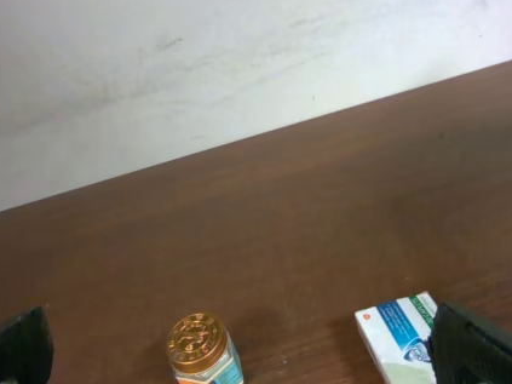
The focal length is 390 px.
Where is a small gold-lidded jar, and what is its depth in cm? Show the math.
Pixel: (203, 360)
Opposite edges: (175, 372), (233, 346)
Span in the image = sqrt((233 - 175)^2 + (372 - 346)^2) = 64 px
True span ≈ 3.9 cm
Distance = focal length * true span / span in the image = 390 * 3.9 / 64 = 23.8 cm
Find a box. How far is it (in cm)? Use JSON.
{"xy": [395, 324], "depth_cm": 24.5}
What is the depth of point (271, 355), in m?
0.28
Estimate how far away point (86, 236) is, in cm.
49.8
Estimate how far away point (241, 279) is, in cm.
35.7
